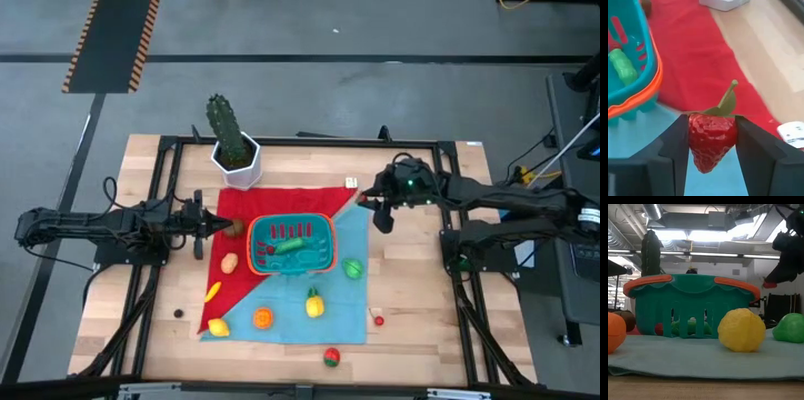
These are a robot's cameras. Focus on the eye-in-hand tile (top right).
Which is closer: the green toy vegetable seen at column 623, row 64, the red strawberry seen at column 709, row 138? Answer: The red strawberry.
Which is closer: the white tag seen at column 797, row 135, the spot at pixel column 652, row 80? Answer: The spot at pixel column 652, row 80.
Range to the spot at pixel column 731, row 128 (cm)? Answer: 9.9 cm.
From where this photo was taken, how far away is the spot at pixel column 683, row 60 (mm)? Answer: 321 mm.
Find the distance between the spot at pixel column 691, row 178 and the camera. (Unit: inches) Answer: 8.8 in.
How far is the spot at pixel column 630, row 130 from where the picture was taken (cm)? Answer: 25.5 cm.
